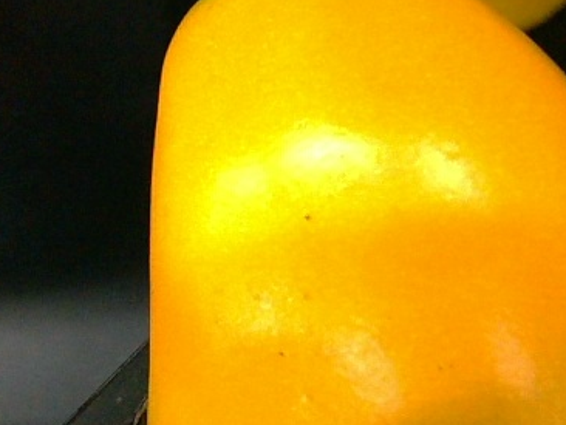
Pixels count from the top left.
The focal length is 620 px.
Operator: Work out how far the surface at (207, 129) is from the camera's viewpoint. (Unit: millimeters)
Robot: Roughly 67 millimetres
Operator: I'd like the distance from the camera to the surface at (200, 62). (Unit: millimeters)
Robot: Roughly 72 millimetres
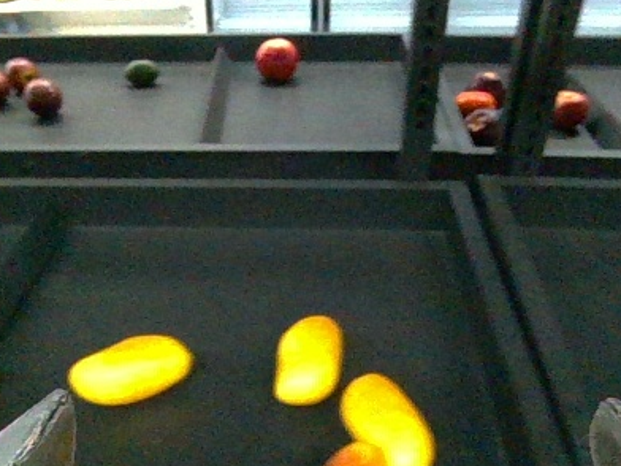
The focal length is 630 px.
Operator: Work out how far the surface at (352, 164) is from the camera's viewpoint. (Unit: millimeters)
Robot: Roughly 949 millimetres
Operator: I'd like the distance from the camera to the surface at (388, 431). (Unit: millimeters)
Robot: Roughly 571 millimetres
